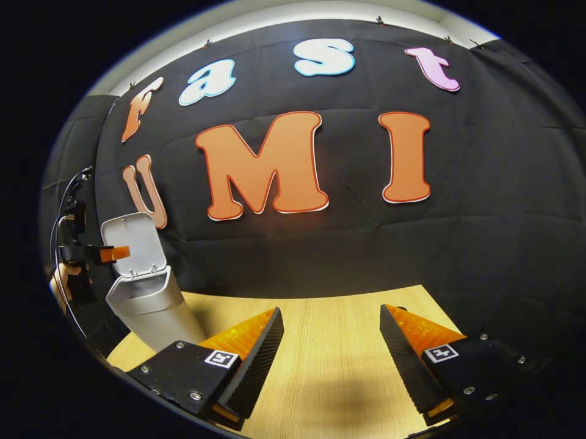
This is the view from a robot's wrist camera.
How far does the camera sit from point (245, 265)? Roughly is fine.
Estimated at 60cm.
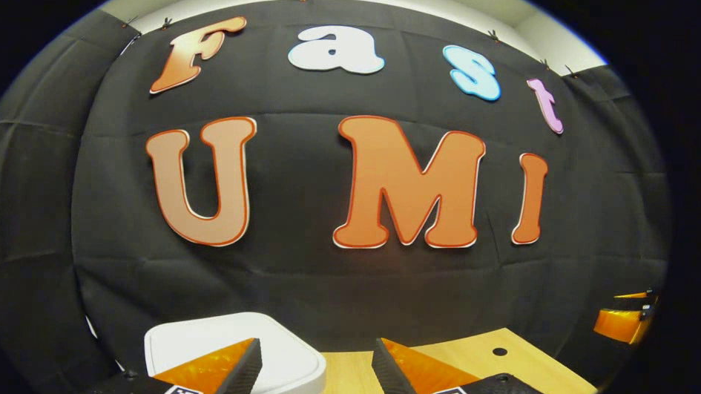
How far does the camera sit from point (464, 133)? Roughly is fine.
Estimated at 55cm.
